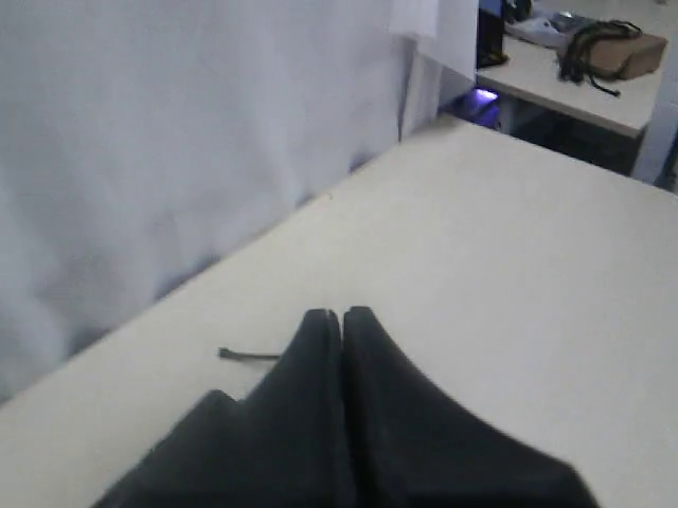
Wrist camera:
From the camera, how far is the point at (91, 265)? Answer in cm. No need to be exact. 65
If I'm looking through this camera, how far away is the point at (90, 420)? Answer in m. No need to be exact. 0.61
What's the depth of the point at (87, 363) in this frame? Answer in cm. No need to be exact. 67
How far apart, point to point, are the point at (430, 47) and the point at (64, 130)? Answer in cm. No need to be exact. 71
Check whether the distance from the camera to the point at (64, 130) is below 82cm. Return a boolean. true
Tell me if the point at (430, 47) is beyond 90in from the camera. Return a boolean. false
